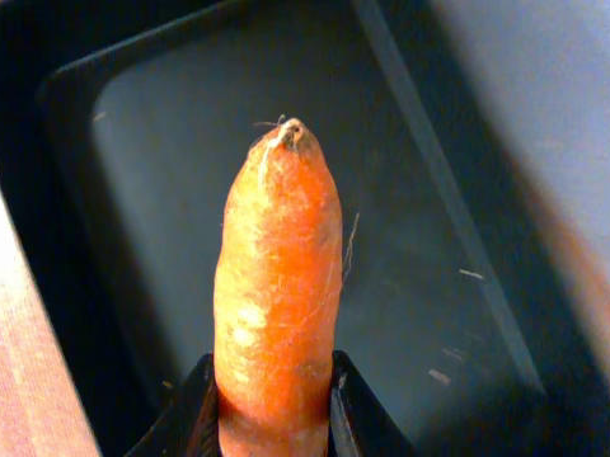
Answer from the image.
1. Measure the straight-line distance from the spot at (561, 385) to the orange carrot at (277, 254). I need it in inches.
7.5 inches
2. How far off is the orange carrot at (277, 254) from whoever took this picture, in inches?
2.8 inches
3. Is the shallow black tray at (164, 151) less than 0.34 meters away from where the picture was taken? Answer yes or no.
yes
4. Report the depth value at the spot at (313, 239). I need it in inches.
2.8 inches
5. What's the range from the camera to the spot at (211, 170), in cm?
19.8 centimeters
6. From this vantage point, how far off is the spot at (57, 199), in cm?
18.7 centimeters
